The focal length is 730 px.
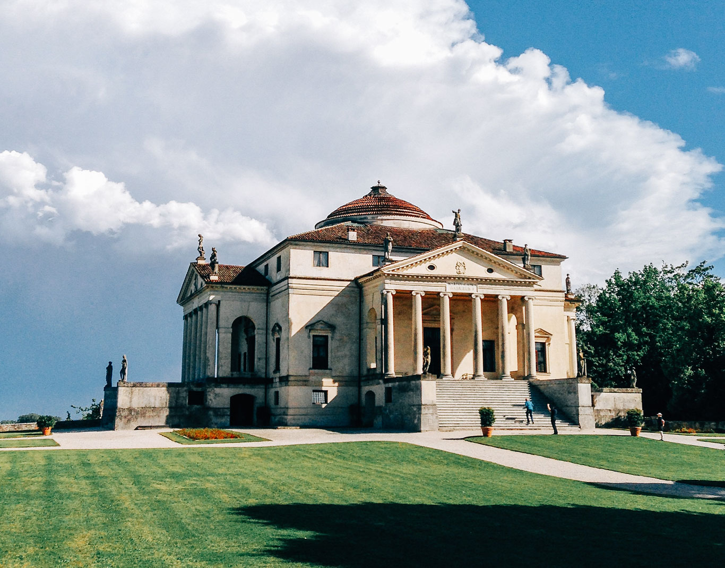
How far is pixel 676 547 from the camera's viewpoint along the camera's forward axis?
1338 centimetres

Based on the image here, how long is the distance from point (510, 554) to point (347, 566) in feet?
9.91

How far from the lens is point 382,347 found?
160ft

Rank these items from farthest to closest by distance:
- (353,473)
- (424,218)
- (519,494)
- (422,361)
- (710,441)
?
(424,218) > (422,361) > (710,441) > (353,473) > (519,494)

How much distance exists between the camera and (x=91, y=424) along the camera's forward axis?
59.4 m

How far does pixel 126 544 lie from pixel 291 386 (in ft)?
125

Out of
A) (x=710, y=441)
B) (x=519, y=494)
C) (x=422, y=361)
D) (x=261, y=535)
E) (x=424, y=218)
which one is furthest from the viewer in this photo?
(x=424, y=218)

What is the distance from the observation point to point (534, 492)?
20234 mm

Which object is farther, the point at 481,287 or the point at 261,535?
the point at 481,287

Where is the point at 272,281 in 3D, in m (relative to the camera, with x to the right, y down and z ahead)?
(-6.91, -0.20, 55.81)

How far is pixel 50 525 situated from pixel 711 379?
52040 millimetres

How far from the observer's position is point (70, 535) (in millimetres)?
13742

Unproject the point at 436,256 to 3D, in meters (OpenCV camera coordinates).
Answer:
(5.02, -1.88, 49.59)

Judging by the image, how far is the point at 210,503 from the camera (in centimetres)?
1716

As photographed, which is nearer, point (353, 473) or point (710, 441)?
point (353, 473)

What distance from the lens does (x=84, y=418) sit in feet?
207

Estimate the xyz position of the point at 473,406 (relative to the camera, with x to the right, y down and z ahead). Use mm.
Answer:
(6737, 7464, 44250)

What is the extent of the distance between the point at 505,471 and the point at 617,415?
24.7m

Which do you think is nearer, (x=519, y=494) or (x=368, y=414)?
(x=519, y=494)

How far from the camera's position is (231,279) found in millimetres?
55875

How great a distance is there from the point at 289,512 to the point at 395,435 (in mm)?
22602

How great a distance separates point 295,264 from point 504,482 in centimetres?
3199

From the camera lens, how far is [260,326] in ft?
183
